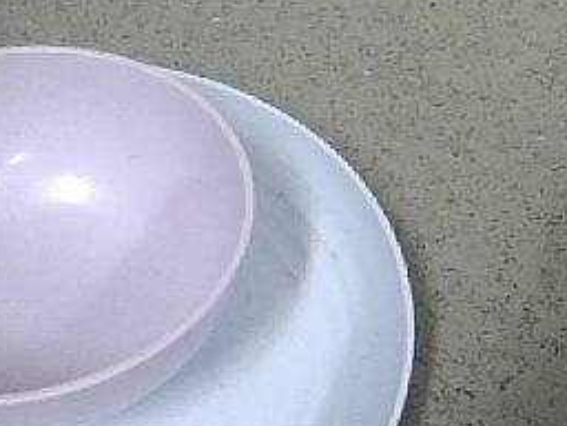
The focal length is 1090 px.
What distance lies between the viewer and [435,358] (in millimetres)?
365

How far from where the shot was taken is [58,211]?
0.387 meters

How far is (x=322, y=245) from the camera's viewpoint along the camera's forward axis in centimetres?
37.4

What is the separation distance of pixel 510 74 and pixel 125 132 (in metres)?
0.171

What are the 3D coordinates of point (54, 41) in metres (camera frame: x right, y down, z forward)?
(-0.092, -0.070, 0.467)

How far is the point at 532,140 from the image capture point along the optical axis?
0.432 metres

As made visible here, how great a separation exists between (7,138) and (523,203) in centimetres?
18.5

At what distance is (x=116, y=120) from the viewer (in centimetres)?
37.7

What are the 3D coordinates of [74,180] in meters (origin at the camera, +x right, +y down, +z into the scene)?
(-0.071, -0.011, 0.388)

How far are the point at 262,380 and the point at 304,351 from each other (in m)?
0.016

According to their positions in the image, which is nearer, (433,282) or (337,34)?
(433,282)

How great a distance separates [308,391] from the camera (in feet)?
1.138

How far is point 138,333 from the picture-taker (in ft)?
1.177

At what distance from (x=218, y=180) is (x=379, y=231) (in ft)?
0.182

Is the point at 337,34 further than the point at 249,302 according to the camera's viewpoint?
Yes

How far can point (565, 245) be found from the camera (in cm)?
39.8

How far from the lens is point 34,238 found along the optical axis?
383mm

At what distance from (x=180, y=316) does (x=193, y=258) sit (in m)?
0.020

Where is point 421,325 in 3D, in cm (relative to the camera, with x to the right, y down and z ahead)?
(4.7, 3.9, 37.3)

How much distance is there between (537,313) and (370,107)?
0.115 m
